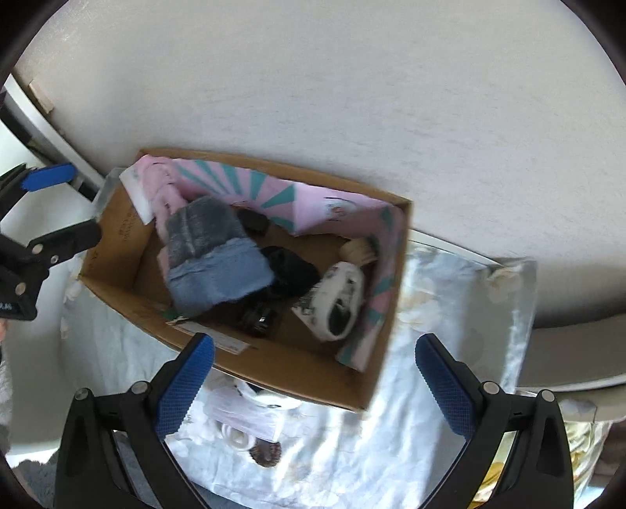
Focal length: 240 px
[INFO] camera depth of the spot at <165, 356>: 24 centimeters
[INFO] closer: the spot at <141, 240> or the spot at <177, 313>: the spot at <177, 313>
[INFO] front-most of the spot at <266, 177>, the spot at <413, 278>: the spot at <266, 177>
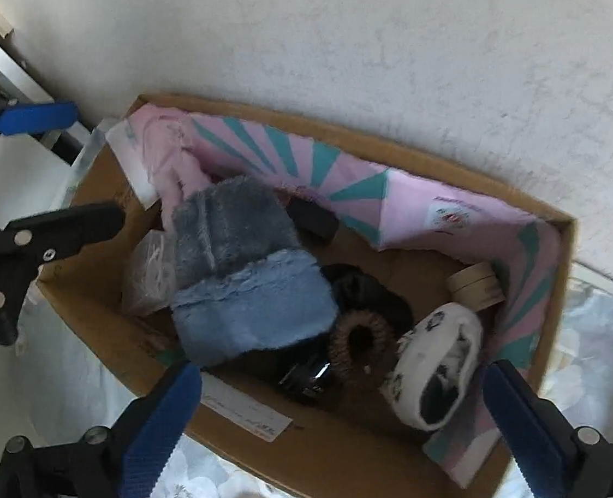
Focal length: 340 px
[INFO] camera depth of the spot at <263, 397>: 20 centimeters
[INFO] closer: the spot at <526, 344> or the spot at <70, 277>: the spot at <526, 344>
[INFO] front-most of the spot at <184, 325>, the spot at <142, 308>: the spot at <184, 325>
